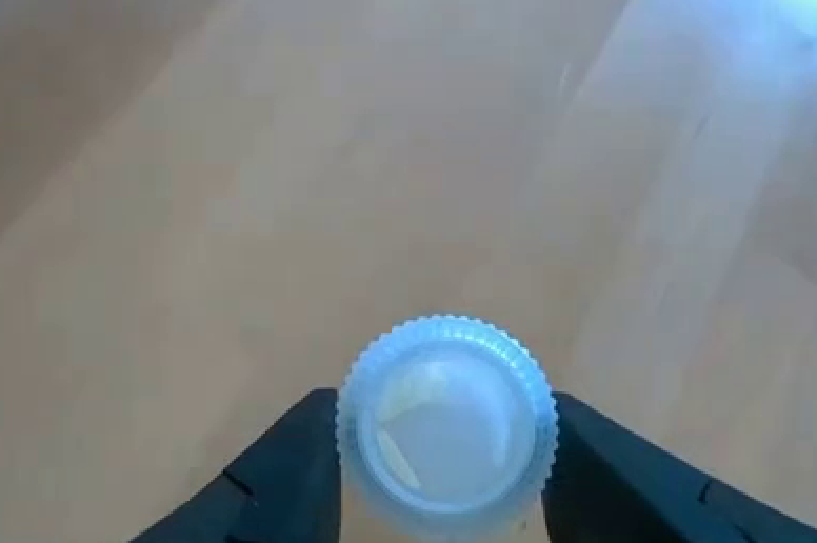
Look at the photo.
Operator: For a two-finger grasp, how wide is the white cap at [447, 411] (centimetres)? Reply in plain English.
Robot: The estimated width of the white cap at [447, 411] is 3.1 centimeters.
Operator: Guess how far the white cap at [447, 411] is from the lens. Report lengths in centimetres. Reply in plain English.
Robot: The distance from the camera to the white cap at [447, 411] is 9.5 centimeters.
